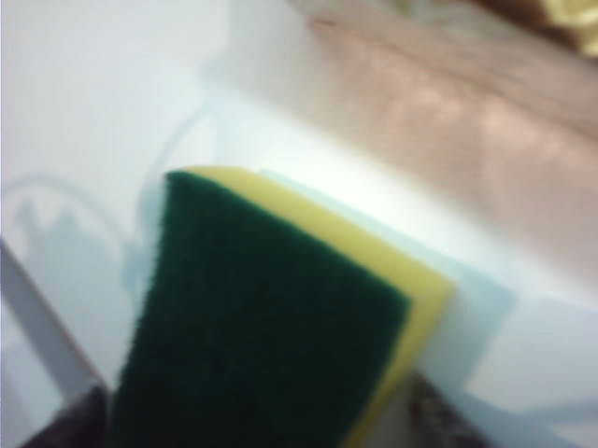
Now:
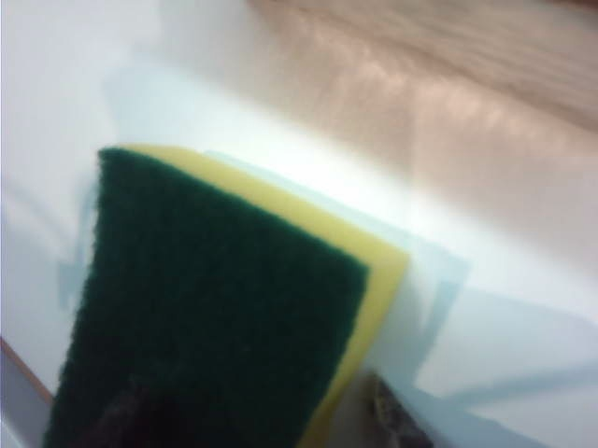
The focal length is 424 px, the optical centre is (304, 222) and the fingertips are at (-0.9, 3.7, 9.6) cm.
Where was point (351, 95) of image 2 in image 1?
[406, 120]
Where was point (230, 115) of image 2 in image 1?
[284, 139]
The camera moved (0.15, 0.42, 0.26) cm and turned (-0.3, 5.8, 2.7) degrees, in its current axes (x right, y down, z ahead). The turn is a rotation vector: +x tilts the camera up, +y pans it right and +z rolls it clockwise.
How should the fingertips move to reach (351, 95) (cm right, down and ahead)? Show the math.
Match in image 1: (406, 120)
Lens distortion: small
Without the rotation = (406, 120) rotated by (0.3, -5.8, -2.7) degrees = (357, 116)
Disparity in y = 116 − 95 = 21 px
Pixels from centre = 116 − 222 = -106 px
Depth = (focal length × move down − pixels from centre × move ahead) / disparity = (424 × 0.42 − (-106) × 0.26) / 21 = (178.08 − (-27.56)) / 21 = 205.64 / 21 = 9.8 cm
Right of the camera = (x − centre x) × depth / focal length = (351 − 304) × 9.8 / 424 = 1.1 cm
Down from the camera = (y − centre y) × depth / focal length = (95 − 222) × 9.8 / 424 = -2.9 cm
Offset = (right, down, depth) − fingertips = (1.1, -2.9, 9.8) − (-0.9, 3.7, 9.6) = (2.0, -6.6, 0.2) cm
If I closed now, would that point be between the fingertips? no
